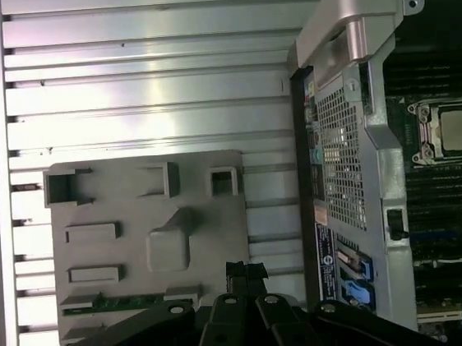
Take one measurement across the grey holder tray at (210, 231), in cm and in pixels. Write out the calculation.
Physical size: about 21.6 cm
Edge pixels: (53, 255), (247, 231)
Apparent size = sqrt((247 - 53)^2 + (255 - 231)^2) = 195 px
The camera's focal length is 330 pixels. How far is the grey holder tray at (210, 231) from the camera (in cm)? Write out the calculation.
Distance = focal length * physical size / apparent size = 330 * 21.6 / 195 = 36.6 cm
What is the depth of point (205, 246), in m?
0.363
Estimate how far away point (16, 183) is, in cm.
36.8
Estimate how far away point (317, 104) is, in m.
0.321
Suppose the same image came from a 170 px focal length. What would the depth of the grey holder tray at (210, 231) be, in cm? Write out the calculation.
Distance = focal length * physical size / apparent size = 170 * 21.6 / 195 = 18.8 cm
